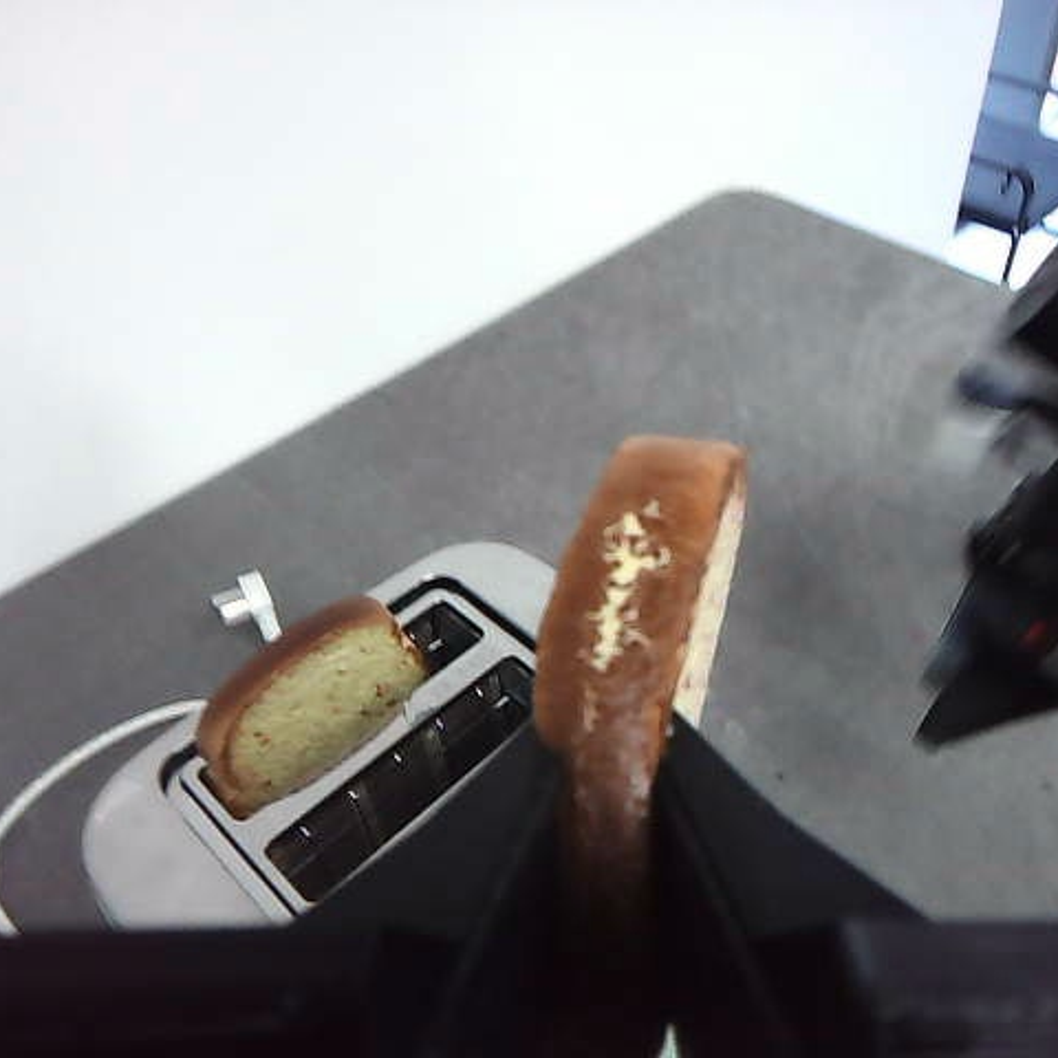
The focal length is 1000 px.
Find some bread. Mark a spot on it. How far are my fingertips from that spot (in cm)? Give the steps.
Where the fingertips would meet: at (613, 770), depth: about 12.3 cm
Bread: at (336, 677), depth: about 46.0 cm
Ahead = object depth - fingertip depth = 46.0 - 12.3 = 33.7 cm
Right of the fingertips: about -12.5 cm
Down from the fingertips: about 3.8 cm
Distance = sqrt(ahead^2 + right^2 + down^2) = sqrt(33.7^2 + (-12.5)^2 + 3.8^2) = 36.1 cm
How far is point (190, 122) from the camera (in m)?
0.71
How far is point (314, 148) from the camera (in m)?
0.80
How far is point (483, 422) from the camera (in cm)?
91.5
